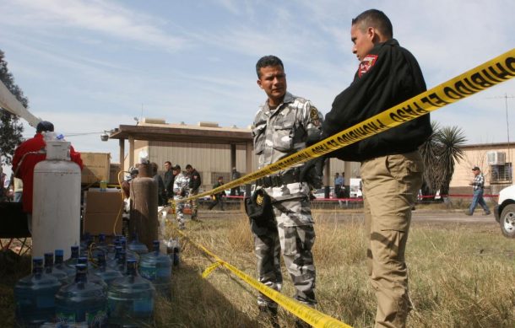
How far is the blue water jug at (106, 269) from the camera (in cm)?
380.1
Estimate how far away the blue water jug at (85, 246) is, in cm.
503.1
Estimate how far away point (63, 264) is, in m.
3.703
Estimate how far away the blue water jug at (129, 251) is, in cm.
435.2
